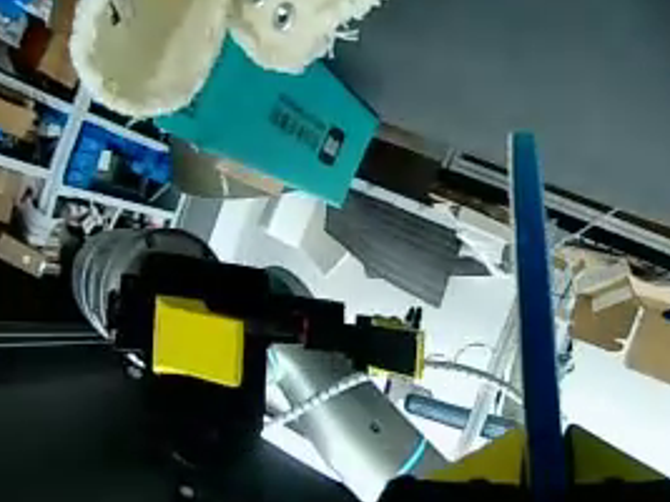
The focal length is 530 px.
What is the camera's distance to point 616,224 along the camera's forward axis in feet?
3.91

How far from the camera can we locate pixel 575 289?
1.50 m

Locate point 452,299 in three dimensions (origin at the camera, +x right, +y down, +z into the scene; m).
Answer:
(0.747, 0.314, 3.299)

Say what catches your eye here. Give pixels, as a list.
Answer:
- insole (535,390)

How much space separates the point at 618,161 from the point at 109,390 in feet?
14.19

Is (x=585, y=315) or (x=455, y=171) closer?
(x=455, y=171)

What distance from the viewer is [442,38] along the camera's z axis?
35.8 centimetres

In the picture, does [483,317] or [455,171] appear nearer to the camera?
[455,171]

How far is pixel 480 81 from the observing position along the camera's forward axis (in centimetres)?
41.3

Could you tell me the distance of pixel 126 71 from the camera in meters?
0.17

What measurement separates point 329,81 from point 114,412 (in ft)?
13.09

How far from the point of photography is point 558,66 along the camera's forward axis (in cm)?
30.5

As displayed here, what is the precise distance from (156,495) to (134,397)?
2.972 feet

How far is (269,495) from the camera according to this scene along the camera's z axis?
11.389 feet

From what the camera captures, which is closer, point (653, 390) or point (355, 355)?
point (355, 355)

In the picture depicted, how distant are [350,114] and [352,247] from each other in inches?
109.94

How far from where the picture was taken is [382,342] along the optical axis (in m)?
0.24

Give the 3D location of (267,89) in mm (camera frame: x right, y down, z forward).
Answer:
(-78, -161, 527)
